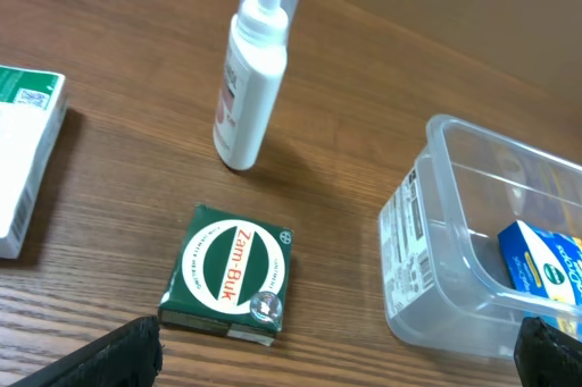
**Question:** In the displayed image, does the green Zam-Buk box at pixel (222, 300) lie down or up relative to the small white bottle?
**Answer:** down

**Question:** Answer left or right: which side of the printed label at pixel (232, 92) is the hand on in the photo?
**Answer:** right

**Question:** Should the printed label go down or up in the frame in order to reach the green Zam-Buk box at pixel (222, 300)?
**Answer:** down

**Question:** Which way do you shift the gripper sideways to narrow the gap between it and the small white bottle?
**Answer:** left

